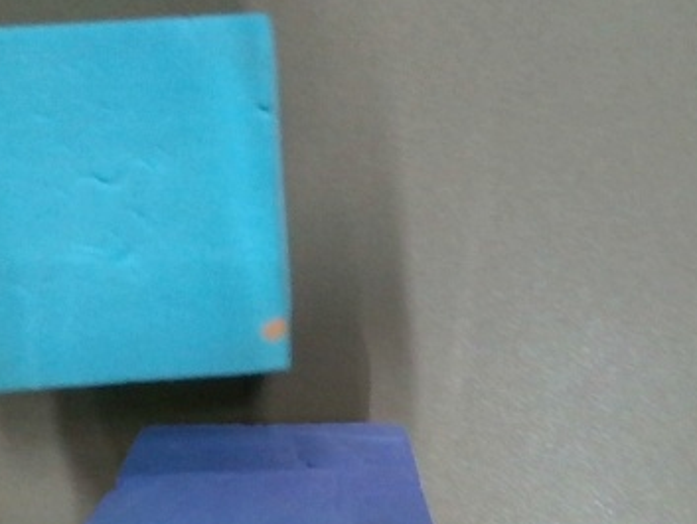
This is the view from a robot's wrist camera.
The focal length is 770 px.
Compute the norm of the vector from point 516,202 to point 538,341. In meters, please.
Approximately 0.034 m.
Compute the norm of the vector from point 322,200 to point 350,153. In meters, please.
Approximately 0.013 m.
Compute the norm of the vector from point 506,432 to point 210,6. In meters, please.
Approximately 0.124 m.
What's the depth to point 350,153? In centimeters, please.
Estimated at 18.2 cm.
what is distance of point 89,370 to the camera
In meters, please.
Point 89,370 sits about 0.124 m away.
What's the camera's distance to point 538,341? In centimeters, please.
18.7 cm from the camera.
